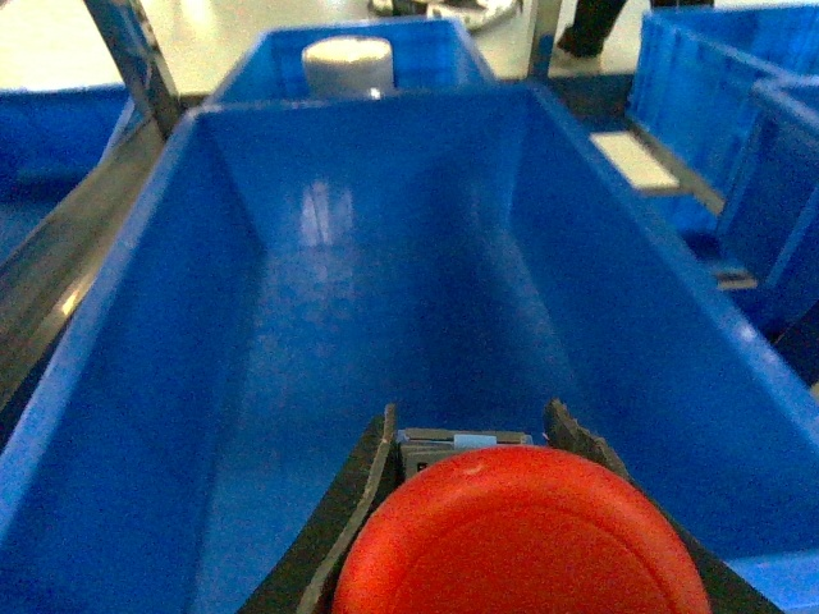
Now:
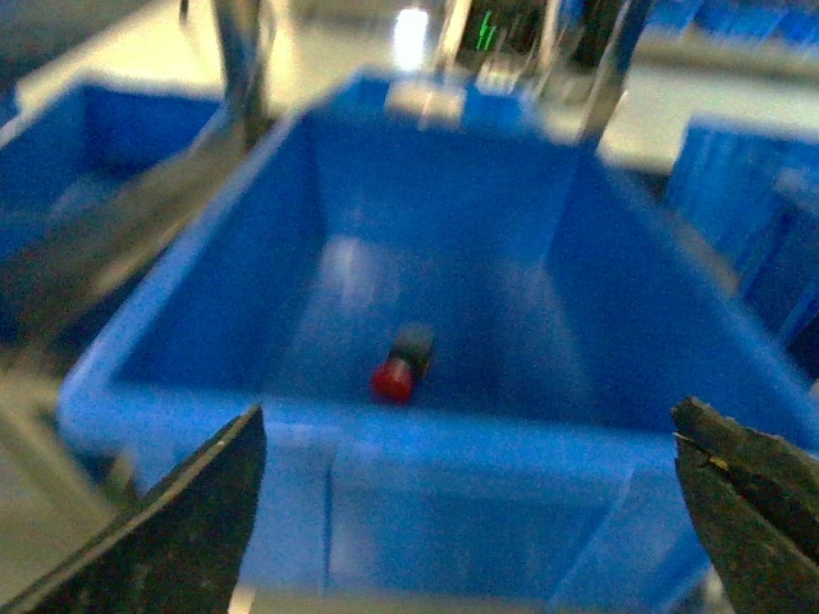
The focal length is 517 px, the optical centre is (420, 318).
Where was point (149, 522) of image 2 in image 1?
on the gripper
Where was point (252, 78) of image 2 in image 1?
[149, 64]
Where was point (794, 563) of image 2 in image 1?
on the gripper
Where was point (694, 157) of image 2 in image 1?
[655, 59]
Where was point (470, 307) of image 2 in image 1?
[434, 301]
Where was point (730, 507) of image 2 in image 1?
on the gripper
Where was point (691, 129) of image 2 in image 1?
[647, 27]
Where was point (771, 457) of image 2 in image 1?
on the gripper
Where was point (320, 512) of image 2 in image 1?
out of view
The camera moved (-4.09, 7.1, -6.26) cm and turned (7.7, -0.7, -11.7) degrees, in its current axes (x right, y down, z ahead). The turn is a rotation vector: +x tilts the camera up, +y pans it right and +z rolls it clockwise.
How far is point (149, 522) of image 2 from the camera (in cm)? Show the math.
Match in image 1: it moves with the camera, so can't triangulate
Depth ≈ 7.0 cm
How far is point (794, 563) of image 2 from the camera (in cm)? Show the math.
Match in image 1: it moves with the camera, so can't triangulate
Depth ≈ 7.1 cm
